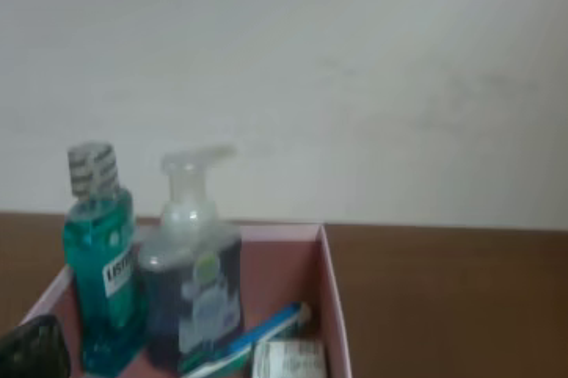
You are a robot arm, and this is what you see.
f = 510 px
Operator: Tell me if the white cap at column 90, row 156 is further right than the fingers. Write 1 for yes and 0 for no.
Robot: 0
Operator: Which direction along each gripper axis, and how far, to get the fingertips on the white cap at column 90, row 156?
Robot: left by 0.154 m, down by 0.075 m and forward by 0.246 m
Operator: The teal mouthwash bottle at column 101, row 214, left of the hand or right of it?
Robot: left
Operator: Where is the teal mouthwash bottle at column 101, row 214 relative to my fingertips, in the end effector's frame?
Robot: left by 0.149 m, down by 0.114 m and forward by 0.234 m
